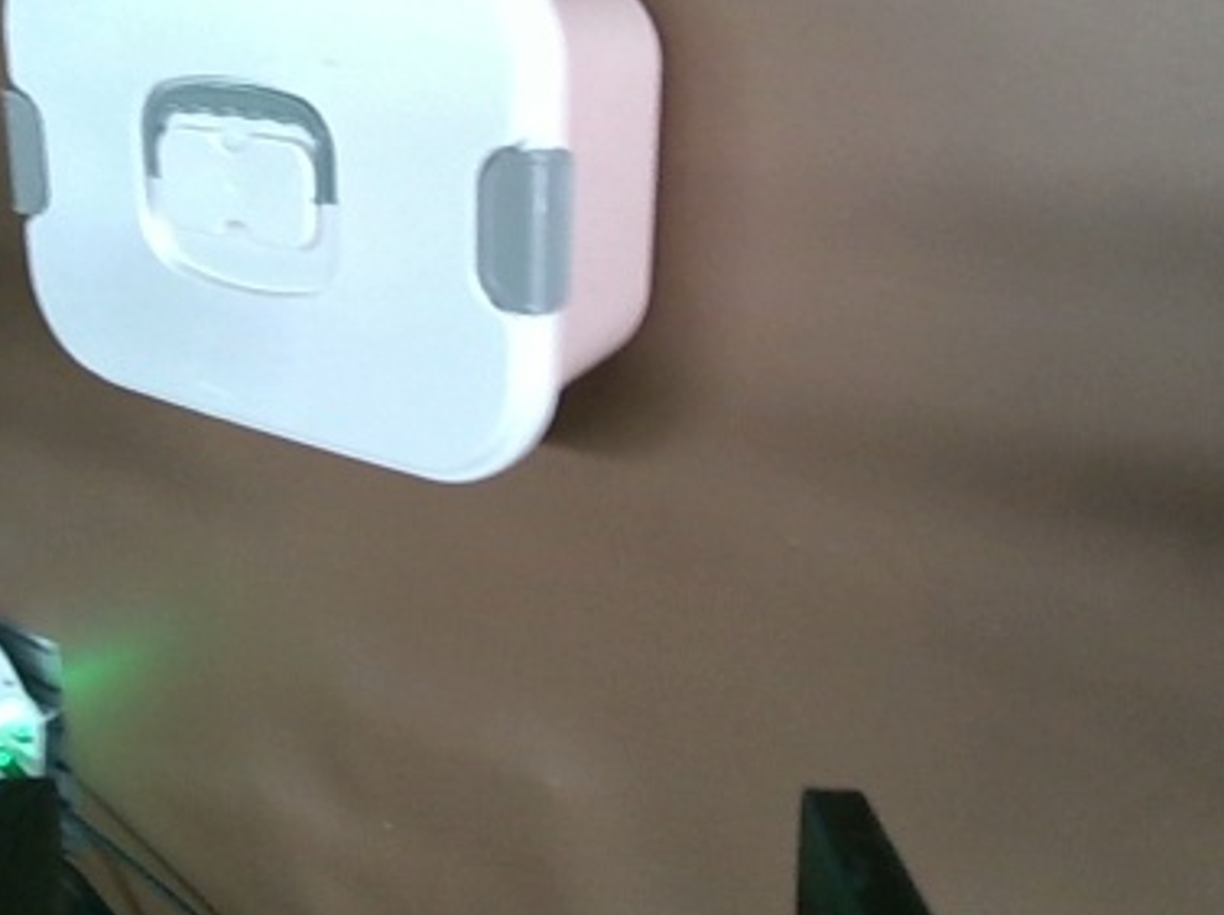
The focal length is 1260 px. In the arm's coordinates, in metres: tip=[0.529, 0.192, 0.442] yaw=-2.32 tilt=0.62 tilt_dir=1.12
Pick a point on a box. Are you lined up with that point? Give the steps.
Box: pixel (290, 176)
Going straight down, the gripper lands at: (1100, 243)
Offset right in the image ≈ -0.308 m
Offset up in the image ≈ 0.025 m
Image right, in the arm's axes = (cos(yaw), sin(yaw)) = (cos(-2.32), sin(-2.32)) = (-0.681, -0.732)
Image up, in the arm's axes = (-sin(yaw), cos(yaw)) = (0.732, -0.681)
Move = offset right × image right + offset up × image up = -0.308 × (-0.681, -0.732) + 0.025 × (0.732, -0.681) = (0.228, 0.208) m
Target = tip + move = (0.529, 0.192) + (0.228, 0.208) = (0.757, 0.400) m
Distance to move = √(0.228² + 0.208²) = 0.309 m
Lined up (within 0.02 m)? 0.309 ≥ 0.02, so no
